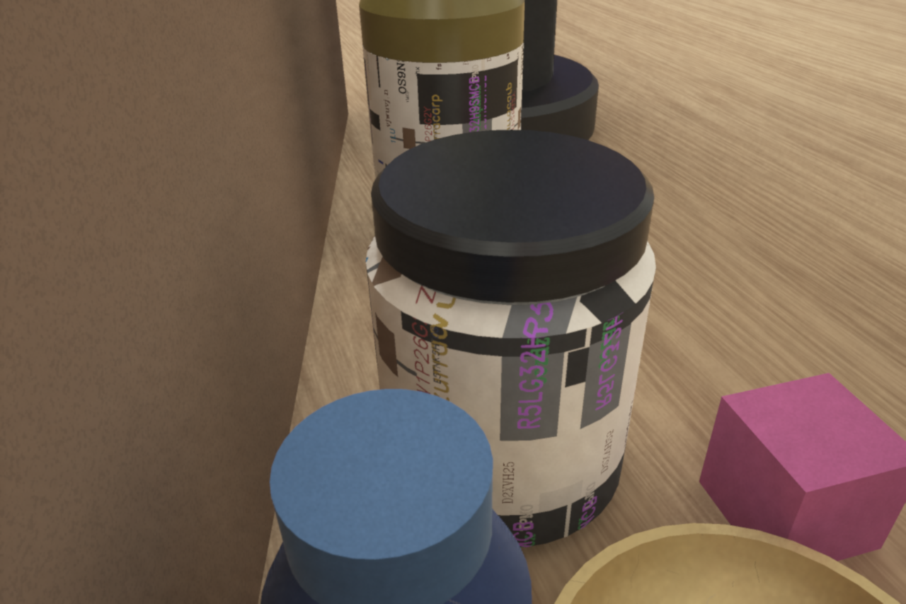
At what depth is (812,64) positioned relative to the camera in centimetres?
55.6

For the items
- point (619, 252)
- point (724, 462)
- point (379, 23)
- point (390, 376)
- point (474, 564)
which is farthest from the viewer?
point (379, 23)

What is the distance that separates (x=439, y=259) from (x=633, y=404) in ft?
0.403

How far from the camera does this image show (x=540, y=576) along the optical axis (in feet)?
0.599

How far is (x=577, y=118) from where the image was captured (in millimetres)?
400

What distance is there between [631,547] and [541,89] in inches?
11.99

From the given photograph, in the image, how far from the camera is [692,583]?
168 mm

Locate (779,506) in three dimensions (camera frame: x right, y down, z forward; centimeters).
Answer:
(8.1, 5.1, 17.1)

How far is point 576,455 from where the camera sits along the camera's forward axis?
0.168 m

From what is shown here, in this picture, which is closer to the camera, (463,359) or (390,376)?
(463,359)

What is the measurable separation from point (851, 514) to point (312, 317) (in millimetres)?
197

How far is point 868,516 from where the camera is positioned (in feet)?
0.576

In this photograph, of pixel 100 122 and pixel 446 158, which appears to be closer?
pixel 100 122

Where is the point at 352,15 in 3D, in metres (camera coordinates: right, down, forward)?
(-0.108, -0.307, 0.739)

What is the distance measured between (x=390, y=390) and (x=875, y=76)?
22.35 inches

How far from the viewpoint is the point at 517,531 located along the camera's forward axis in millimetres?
179

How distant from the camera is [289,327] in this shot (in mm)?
237

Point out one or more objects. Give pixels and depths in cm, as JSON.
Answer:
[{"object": "jar", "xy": [519, 307], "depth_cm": 14.5}]
